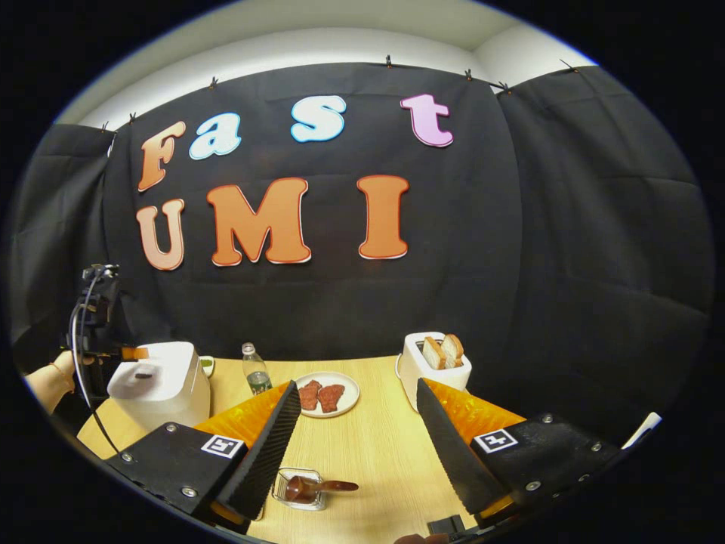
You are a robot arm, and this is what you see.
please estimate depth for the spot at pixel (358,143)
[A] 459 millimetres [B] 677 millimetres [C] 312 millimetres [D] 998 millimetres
B
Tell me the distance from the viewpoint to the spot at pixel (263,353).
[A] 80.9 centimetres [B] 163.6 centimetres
A
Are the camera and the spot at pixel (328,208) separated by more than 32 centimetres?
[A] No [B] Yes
B
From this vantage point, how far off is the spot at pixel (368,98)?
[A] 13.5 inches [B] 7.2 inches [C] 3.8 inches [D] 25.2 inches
D
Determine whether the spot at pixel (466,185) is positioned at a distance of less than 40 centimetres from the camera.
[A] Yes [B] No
B
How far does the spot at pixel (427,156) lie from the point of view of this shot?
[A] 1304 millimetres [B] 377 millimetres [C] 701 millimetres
C
